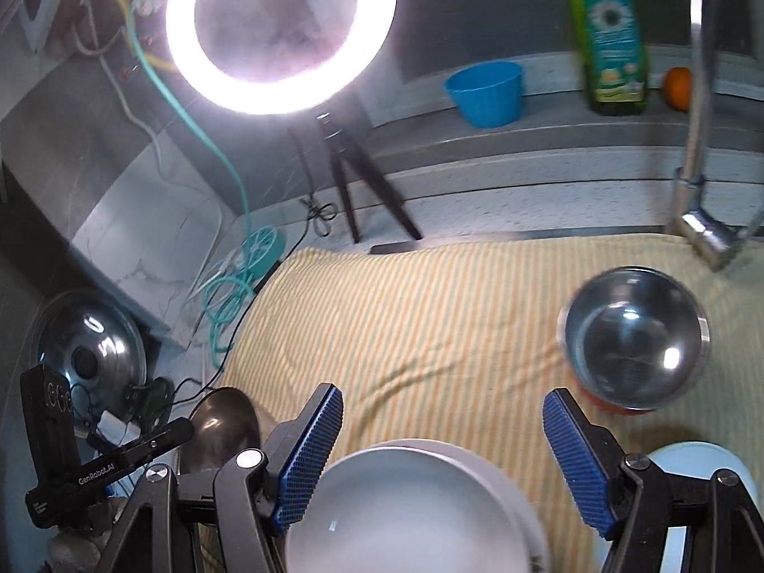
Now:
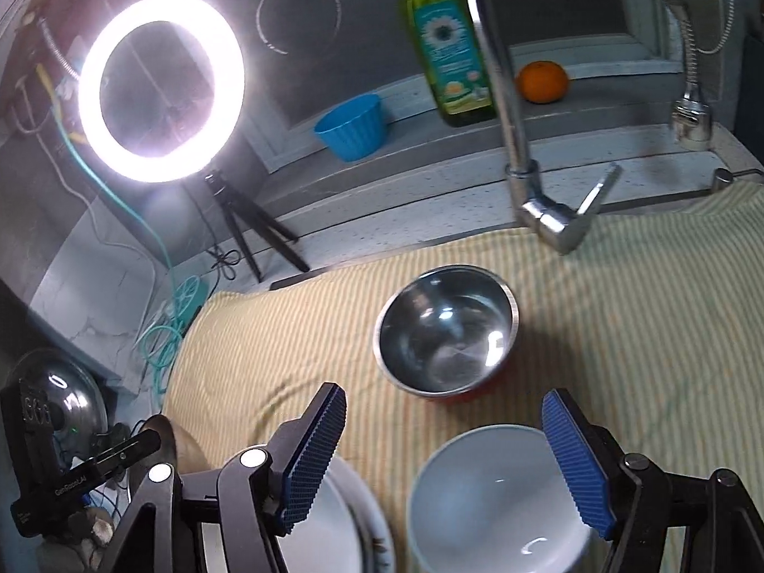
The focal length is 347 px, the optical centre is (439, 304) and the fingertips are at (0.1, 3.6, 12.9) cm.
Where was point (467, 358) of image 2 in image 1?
[635, 367]
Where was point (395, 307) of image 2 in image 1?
[581, 301]
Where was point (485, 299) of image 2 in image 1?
[666, 308]
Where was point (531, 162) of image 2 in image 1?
[701, 174]
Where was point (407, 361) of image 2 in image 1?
[580, 361]
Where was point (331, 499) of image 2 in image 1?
[489, 508]
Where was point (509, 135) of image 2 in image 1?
[693, 143]
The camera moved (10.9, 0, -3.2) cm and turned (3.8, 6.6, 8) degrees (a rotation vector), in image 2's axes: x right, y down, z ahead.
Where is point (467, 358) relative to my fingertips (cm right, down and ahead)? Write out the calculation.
Match in image 1: (635, 367)
Lens distortion: too large to triangulate
Depth ≈ 27.6 cm
Right of the camera = (x - centre x) × depth / focal length = (467 - 439) × 27.6 / 347 = 2.2 cm
Down from the camera = (y - centre y) × depth / focal length = (358 - 304) × 27.6 / 347 = 4.3 cm
From the fingertips = (right, down, depth) - fingertips = (2.2, 4.3, 27.6) - (0.1, 3.6, 12.9) = (2.1, 0.7, 14.7) cm
Between the fingers? no
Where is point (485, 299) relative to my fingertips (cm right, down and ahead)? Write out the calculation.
Match in image 1: (666, 308)
Lens distortion: too large to triangulate
Depth ≈ 27.3 cm
Right of the camera = (x - centre x) × depth / focal length = (485 - 439) × 27.3 / 347 = 3.6 cm
Down from the camera = (y - centre y) × depth / focal length = (299 - 304) × 27.3 / 347 = -0.4 cm
From the fingertips = (right, down, depth) - fingertips = (3.6, -0.4, 27.3) - (0.1, 3.6, 12.9) = (3.5, -4.0, 14.4) cm
Between the fingers? no
